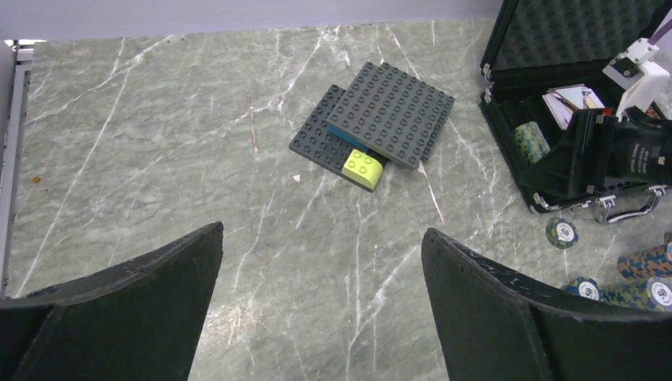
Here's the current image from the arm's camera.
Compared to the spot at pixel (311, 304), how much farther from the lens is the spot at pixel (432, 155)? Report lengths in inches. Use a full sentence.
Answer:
The offset in depth of the spot at pixel (432, 155) relative to the spot at pixel (311, 304) is 4 in.
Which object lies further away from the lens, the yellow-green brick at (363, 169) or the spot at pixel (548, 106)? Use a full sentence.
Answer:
Of the yellow-green brick at (363, 169) and the spot at pixel (548, 106), the one with the larger depth is the spot at pixel (548, 106).
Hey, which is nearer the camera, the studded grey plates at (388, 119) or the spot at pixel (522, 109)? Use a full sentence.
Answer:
Comparing how far the studded grey plates at (388, 119) and the spot at pixel (522, 109) are from the camera, the nearer is the studded grey plates at (388, 119).
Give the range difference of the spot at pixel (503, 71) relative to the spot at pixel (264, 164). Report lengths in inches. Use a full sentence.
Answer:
The extra depth of the spot at pixel (503, 71) over the spot at pixel (264, 164) is 3 in.
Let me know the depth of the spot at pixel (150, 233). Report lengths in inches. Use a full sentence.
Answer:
The distance between the camera and the spot at pixel (150, 233) comes out to 16 in.
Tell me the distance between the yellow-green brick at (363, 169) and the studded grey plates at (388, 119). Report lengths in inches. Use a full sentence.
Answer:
Going straight from the yellow-green brick at (363, 169) to the studded grey plates at (388, 119) covers 3 in.
